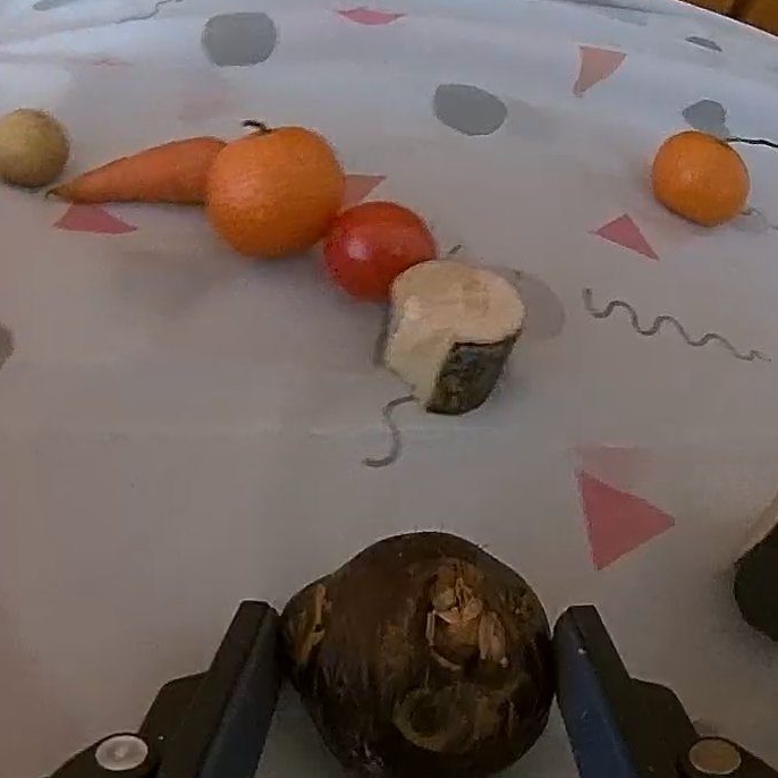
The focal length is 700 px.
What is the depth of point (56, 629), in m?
0.12
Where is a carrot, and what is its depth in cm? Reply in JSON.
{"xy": [144, 175], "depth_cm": 18.6}
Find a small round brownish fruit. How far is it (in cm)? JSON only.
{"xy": [27, 144], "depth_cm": 17.7}
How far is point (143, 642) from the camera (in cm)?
11.9
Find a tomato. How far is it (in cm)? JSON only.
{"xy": [378, 248], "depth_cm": 17.2}
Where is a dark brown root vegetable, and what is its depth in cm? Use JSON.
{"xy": [426, 666], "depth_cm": 10.2}
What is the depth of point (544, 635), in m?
0.11
